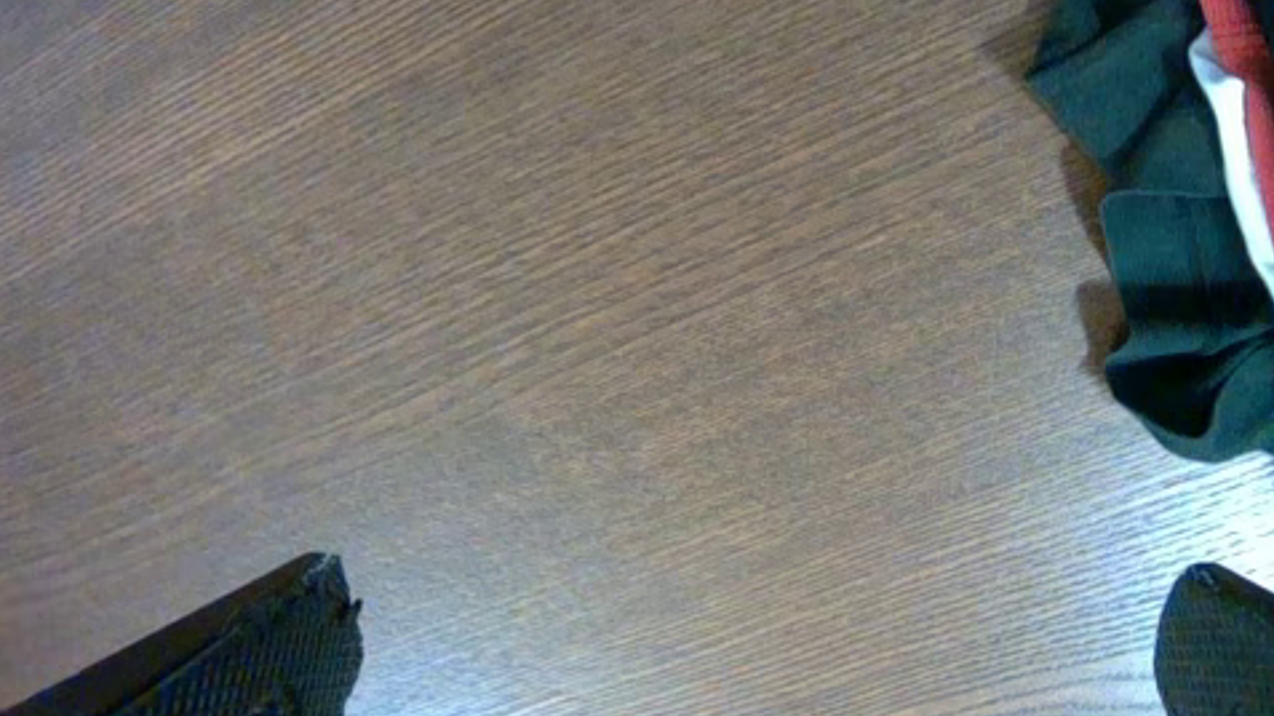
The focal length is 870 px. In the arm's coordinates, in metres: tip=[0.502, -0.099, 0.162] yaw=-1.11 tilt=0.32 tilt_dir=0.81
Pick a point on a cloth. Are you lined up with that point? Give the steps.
Cloth: pixel (1229, 52)
Spot straight below the gripper: (822, 334)
Error right in the picture ≈ 0.103 m
Error up in the picture ≈ 0.079 m
Picture right, in the arm's axes = (cos(yaw), sin(yaw)) = (cos(-1.11), sin(-1.11)) = (0.445, -0.896)
Picture up, in the arm's axes = (-sin(yaw), cos(yaw)) = (0.896, 0.445)
Move = error right × picture right + error up × picture up = 0.103 × (0.445, -0.896) + 0.079 × (0.896, 0.445) = (0.117, -0.057) m
New position = tip + move = (0.502, -0.099) + (0.117, -0.057) = (0.619, -0.156) m
Length of the move = √(0.117² + (-0.057)²) = 0.130 m
Lined up (within 0.02 m)? 0.130 ≥ 0.02, so no
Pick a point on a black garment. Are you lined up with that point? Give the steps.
Black garment: pixel (1200, 370)
Spot straight below the gripper: (822, 334)
Error right in the picture ≈ 0.105 m
Error up in the picture ≈ -0.005 m
Picture right, in the arm's axes = (cos(yaw), sin(yaw)) = (cos(-1.11), sin(-1.11)) = (0.445, -0.896)
Picture up, in the arm's axes = (-sin(yaw), cos(yaw)) = (0.896, 0.445)
Move = error right × picture right + error up × picture up = 0.105 × (0.445, -0.896) + (-0.005) × (0.896, 0.445) = (0.042, -0.096) m
New position = tip + move = (0.502, -0.099) + (0.042, -0.096) = (0.544, -0.195) m
Length of the move = √(0.042² + (-0.096)²) = 0.105 m
Lined up (within 0.02 m)? 0.105 ≥ 0.02, so no
